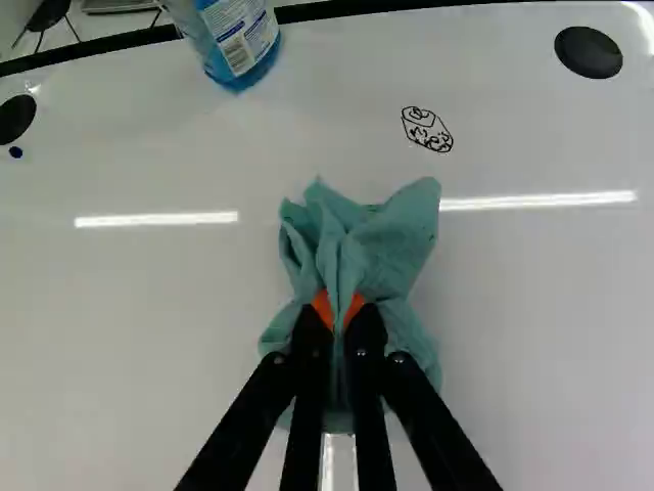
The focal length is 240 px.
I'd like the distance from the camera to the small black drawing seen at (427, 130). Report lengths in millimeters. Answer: It's roughly 293 mm from the lens.
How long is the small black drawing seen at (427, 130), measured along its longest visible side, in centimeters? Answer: 7.0 cm end to end.
